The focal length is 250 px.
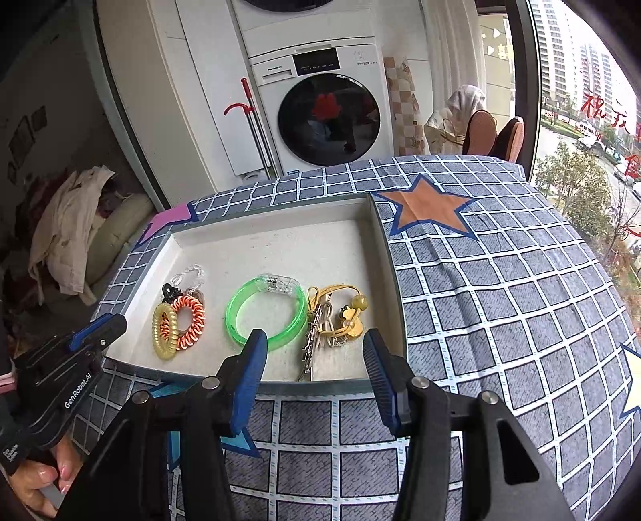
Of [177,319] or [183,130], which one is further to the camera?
[183,130]

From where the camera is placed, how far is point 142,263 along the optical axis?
0.359m

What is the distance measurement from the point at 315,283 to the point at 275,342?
74 mm

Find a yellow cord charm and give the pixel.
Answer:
(354,326)

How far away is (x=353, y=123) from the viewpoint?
103.0 centimetres

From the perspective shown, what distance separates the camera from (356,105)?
0.963 metres

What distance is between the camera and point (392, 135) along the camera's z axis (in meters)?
1.110

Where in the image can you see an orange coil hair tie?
[196,318]

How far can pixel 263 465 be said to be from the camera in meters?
0.133

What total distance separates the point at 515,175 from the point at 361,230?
13.39 inches

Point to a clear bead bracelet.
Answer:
(188, 276)

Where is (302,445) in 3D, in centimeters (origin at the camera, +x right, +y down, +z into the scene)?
(-0.8, 11.8, 14.0)

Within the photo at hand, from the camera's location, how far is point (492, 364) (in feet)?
0.470

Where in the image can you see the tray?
[382,257]

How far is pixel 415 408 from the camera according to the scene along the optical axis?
2.65 inches

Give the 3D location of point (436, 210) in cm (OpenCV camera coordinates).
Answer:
(15.8, -8.1, 28.1)

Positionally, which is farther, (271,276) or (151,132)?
(151,132)

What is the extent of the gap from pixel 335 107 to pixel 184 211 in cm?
92.1

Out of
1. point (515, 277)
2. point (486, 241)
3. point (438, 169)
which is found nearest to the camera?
point (515, 277)

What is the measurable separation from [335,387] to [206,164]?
105.2cm

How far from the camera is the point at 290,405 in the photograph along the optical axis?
16.3 cm

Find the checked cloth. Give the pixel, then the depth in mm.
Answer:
[500, 300], 178 mm

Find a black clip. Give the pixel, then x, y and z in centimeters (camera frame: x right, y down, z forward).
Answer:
(169,291), at (-16.0, 2.0, 23.9)
